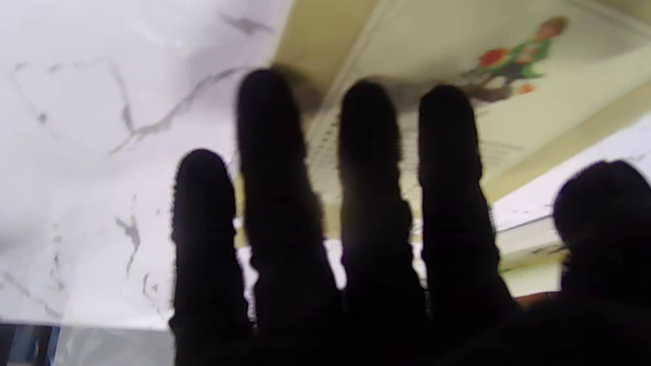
Tell me how far into the scene the spot at pixel (488, 111) sits, measured from the camera. Round it. Answer: 0.14 m
What's the spatial distance between the spot at pixel (457, 73) and the spot at pixel (279, 41)? Round it. Answer: 0.06 m
The spot at pixel (279, 41) is it farther from camera than the spot at pixel (524, 163)? (yes/no) Answer: no
At what distance from the camera does the spot at pixel (620, 87) appear? Round it. Answer: 0.14 m
Let me know whether the spot at pixel (514, 41) is farther from the camera than 0.25 m. (yes/no) Answer: no
How distant is the spot at pixel (620, 87) from the spot at pixel (618, 21)? Round it. Answer: 0.04 m
Please tell me the depth of the spot at pixel (618, 21) as seen from the camera. Round it. Answer: 0.11 m
camera to the spot at pixel (457, 73) distance pls
Round it. Answer: 0.12 m
